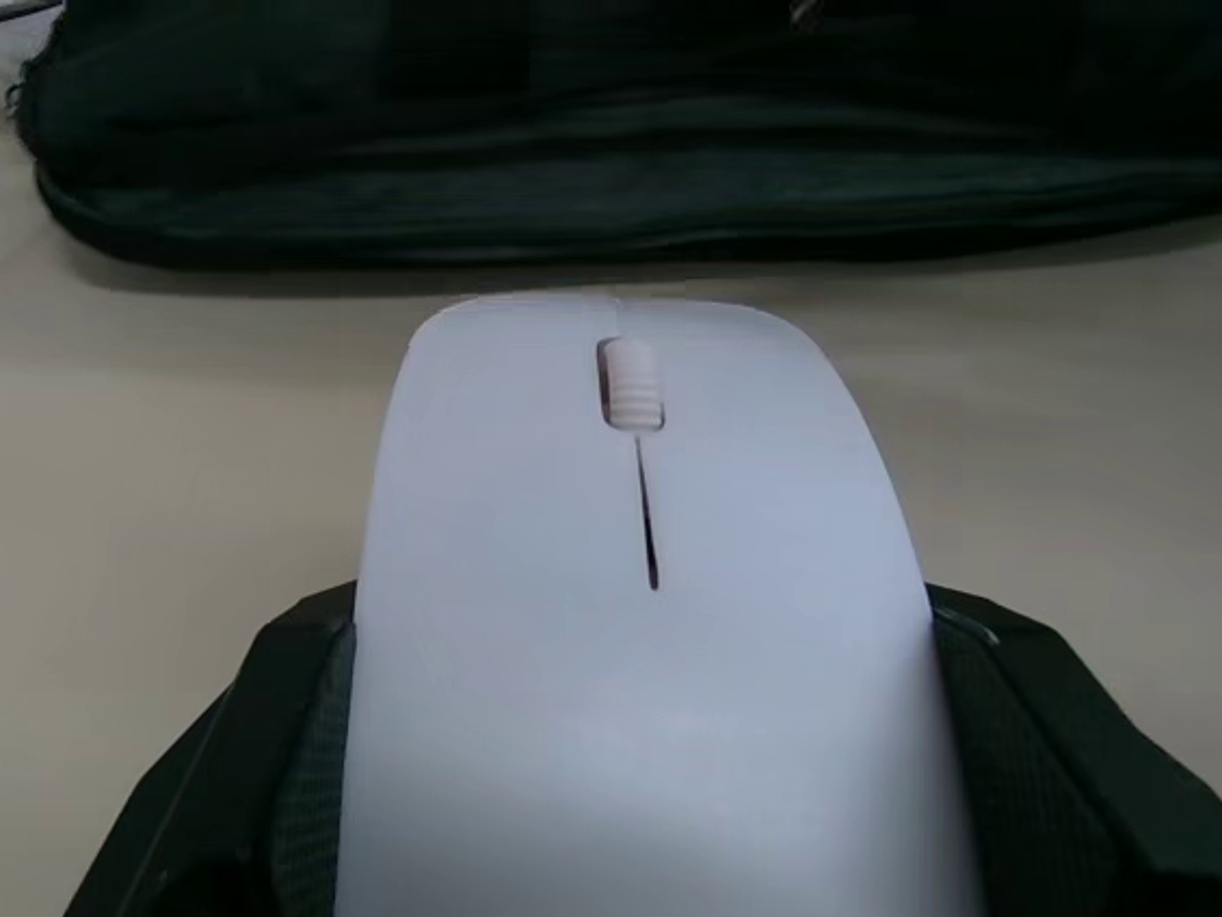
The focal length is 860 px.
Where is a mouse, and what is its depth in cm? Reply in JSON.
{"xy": [649, 799], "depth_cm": 6.8}
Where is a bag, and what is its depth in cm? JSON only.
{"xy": [217, 130], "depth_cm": 21.3}
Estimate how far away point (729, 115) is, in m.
0.21
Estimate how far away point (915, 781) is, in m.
0.07
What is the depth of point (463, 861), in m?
0.07
